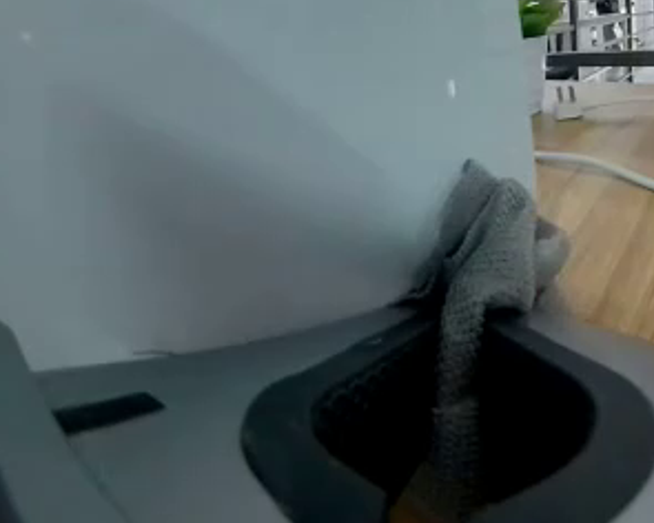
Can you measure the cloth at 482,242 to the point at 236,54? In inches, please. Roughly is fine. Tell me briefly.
About 3 inches apart.
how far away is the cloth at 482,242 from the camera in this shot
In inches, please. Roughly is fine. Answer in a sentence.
I'd say 4 inches.
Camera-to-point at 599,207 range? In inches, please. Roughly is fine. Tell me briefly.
About 6 inches.
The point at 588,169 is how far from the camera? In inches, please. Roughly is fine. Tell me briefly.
8 inches.
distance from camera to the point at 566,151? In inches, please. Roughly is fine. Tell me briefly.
Roughly 9 inches.
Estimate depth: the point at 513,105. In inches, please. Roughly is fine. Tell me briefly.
Depth: 4 inches.
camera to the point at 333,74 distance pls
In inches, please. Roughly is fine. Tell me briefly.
Approximately 3 inches.
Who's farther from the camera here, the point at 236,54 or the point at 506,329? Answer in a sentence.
The farther one is the point at 506,329.
